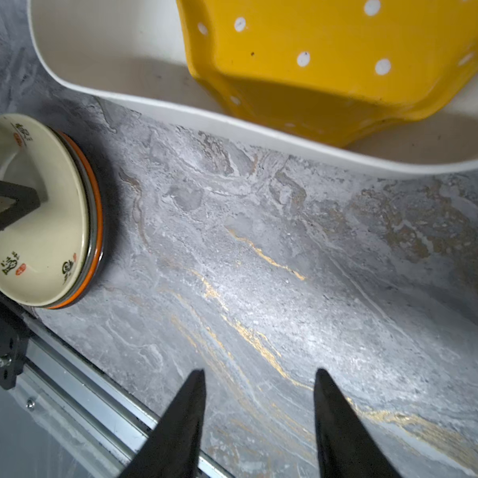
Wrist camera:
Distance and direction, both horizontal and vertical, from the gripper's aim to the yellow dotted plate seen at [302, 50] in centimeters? Shift 2.9 centimetres to the right and 10.6 centimetres up.
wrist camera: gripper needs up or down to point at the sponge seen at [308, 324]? The camera can't see the sponge from here.
